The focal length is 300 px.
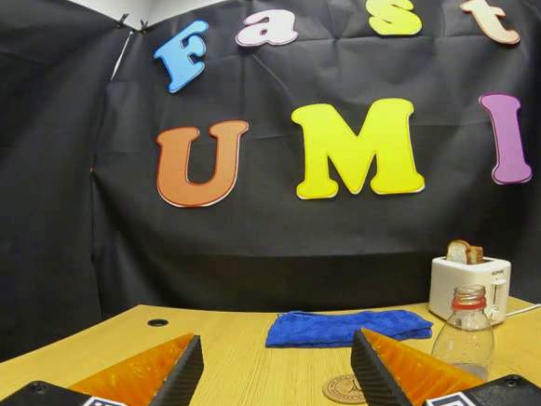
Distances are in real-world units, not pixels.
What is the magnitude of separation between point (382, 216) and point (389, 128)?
0.27m

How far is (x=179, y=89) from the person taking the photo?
3.199 feet

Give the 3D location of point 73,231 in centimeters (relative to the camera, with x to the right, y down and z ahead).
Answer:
(-66.2, 9.9, 83.6)

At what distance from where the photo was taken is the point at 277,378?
15.64 inches

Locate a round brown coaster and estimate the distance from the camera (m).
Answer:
[344,388], 0.346 m

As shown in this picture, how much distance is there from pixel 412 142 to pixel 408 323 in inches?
20.42

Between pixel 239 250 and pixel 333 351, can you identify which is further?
pixel 239 250

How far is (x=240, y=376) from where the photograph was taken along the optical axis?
403 mm

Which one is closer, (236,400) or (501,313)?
(236,400)

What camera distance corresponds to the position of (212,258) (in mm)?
803

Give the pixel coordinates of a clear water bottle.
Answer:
[465, 334]

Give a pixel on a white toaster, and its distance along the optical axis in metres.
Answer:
(446, 282), 0.560 metres

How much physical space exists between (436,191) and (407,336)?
42.2 centimetres

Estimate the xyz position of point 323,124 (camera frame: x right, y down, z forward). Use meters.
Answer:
(0.146, -0.251, 0.797)

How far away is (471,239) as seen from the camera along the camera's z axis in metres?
0.66

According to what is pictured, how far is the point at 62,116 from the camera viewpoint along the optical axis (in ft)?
2.72

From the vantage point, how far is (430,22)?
744 mm

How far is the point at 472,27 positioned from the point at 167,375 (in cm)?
123.9

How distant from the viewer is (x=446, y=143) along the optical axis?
0.70 meters

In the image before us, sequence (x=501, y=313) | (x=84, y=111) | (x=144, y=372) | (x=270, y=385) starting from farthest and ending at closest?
1. (x=84, y=111)
2. (x=501, y=313)
3. (x=270, y=385)
4. (x=144, y=372)

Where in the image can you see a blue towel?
[348,327]
